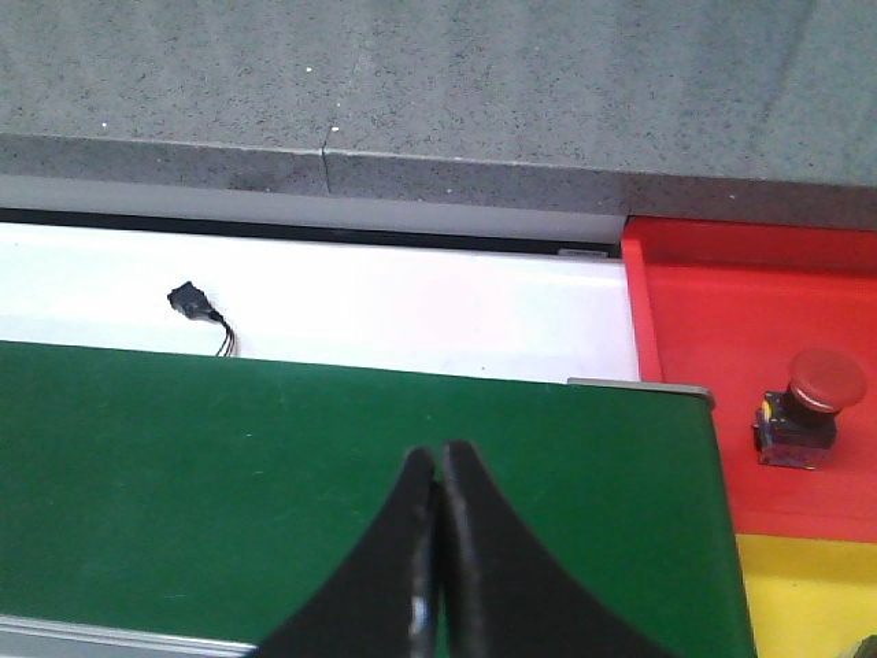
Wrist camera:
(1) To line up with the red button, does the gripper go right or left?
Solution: right
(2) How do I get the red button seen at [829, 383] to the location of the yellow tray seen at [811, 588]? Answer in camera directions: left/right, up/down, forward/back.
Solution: left: 1 centimetre / down: 11 centimetres / back: 0 centimetres
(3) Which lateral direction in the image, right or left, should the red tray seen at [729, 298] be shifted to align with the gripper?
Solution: left
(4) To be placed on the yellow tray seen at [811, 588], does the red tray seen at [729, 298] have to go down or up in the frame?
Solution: down
